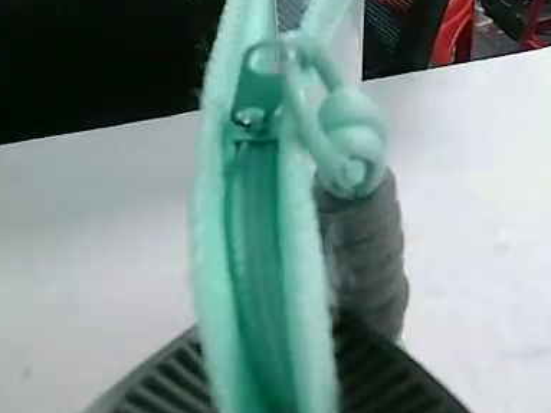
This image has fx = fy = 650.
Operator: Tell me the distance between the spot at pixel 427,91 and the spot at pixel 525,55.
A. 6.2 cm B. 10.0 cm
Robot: B
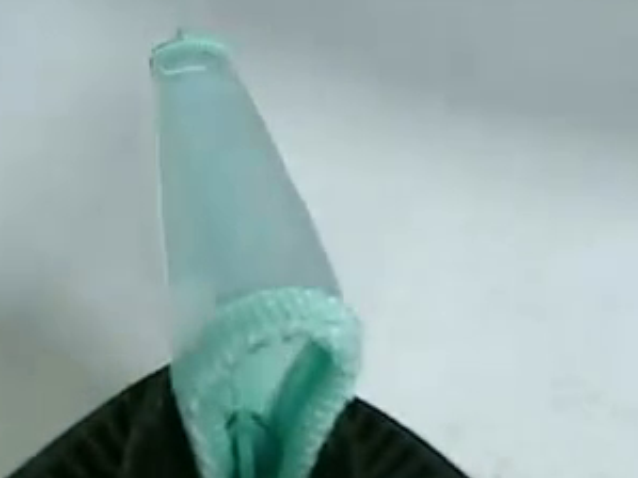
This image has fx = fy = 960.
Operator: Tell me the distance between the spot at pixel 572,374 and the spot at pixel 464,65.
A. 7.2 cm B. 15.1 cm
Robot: B
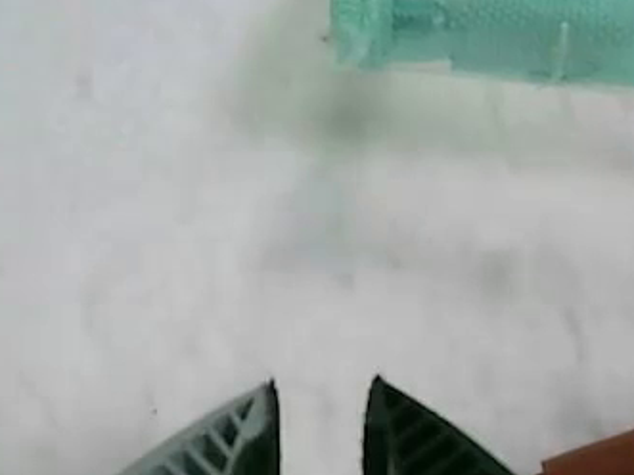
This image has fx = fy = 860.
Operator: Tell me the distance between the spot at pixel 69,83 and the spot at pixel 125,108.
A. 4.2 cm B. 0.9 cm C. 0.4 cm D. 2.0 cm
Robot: D
